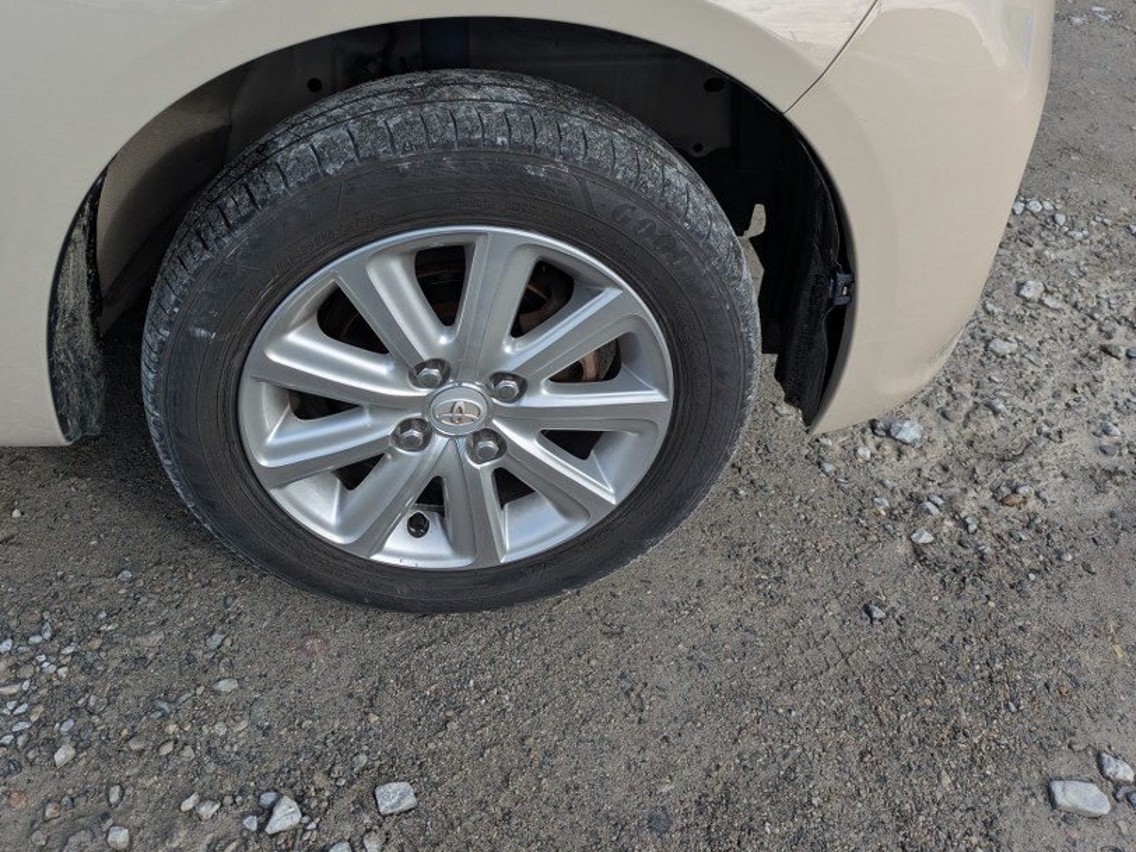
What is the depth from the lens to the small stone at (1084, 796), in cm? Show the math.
Edges: (1050, 793), (1110, 803)
Real span across the line of sight ≈ 5.5 cm
Span in pixels = √((1110 − 1050)² + (803 − 793)²) = 61 px
Focal length ≈ 1080 px
Depth = focal length × real span ÷ span in pixels = 1080 × 5.5 ÷ 61 = 97.4 cm
